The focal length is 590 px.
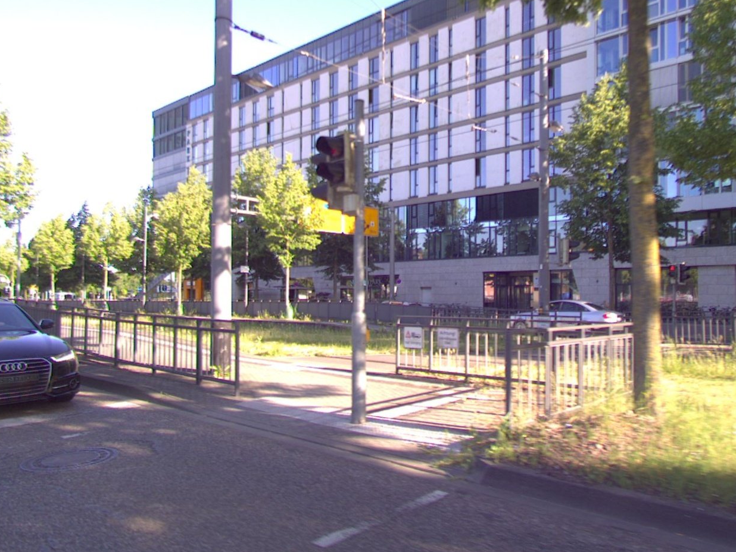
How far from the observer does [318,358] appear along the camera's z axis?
12.4 meters

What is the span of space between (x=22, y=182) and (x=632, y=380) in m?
18.7

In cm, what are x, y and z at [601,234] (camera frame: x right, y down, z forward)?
(1169, -199, 2905)

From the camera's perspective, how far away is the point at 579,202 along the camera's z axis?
28253 mm

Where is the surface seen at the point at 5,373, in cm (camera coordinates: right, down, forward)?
(-481, 126, 822)

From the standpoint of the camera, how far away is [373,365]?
10888 millimetres

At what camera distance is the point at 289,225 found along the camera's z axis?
2694 centimetres

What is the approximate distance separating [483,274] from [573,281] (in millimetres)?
7487

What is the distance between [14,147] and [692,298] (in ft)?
146

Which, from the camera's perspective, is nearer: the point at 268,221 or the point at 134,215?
the point at 268,221

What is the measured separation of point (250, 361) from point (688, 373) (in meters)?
7.85

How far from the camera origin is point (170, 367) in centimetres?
1087

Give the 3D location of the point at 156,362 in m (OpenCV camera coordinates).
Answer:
(-3.98, 1.60, 11.53)

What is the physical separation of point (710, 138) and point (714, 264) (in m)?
26.4

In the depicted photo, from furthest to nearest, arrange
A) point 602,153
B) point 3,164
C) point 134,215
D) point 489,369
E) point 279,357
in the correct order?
point 134,215 > point 602,153 > point 3,164 > point 279,357 > point 489,369

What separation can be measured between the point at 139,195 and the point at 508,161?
38.7m

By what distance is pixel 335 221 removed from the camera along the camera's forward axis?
35.3 meters

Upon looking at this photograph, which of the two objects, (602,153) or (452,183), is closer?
(602,153)

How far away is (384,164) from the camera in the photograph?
57291 mm

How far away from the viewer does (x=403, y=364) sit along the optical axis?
11285 mm

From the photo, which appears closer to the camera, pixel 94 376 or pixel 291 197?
pixel 94 376

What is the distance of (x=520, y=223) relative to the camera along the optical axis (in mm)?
46672

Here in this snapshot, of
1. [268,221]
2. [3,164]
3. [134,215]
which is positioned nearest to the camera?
[3,164]
